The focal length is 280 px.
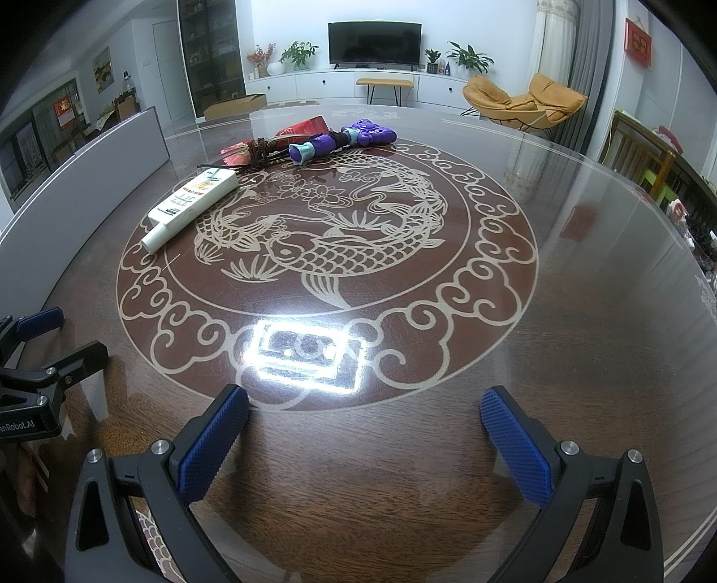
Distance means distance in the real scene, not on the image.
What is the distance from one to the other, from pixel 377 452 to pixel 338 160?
25.9cm

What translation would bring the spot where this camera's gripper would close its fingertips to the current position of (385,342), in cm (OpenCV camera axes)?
(1.0, -2.0, 0.3)

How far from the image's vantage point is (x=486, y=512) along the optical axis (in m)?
0.083

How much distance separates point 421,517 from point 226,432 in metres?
0.083

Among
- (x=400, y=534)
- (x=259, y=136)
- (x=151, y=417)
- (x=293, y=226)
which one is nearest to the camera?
(x=400, y=534)

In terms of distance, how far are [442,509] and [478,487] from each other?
0.018 metres

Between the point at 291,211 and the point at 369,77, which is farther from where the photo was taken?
the point at 369,77

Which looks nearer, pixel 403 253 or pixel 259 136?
pixel 403 253

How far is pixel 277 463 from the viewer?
0.098 meters

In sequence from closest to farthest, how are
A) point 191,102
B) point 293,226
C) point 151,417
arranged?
point 151,417
point 293,226
point 191,102

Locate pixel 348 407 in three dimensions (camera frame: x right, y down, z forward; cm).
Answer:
(-0.6, 4.3, 11.3)

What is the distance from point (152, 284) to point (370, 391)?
168mm

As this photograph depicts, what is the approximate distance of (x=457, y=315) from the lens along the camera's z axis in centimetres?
14.1

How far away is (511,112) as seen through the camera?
1.220 meters

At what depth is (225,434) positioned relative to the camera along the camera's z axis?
0.282 feet

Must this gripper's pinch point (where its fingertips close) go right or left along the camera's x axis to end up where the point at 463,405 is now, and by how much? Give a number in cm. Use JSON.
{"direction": "right", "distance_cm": 4.4}

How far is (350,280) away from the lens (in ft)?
0.510

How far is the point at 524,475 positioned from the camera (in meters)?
0.064

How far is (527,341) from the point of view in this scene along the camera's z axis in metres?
0.130

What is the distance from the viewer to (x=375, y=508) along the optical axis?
88mm

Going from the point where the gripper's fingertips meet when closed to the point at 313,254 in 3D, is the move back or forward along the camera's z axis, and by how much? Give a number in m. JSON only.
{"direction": "forward", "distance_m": 0.038}

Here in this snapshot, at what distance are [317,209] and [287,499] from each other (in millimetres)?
186

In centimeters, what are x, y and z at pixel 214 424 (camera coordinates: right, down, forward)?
(-5.1, 4.1, 8.0)

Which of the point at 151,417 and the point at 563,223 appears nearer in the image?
the point at 151,417

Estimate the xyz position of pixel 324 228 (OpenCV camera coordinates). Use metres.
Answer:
(-0.027, -0.054, 0.183)

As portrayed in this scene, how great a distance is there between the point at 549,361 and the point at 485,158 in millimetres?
259

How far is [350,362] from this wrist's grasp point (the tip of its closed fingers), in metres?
0.013
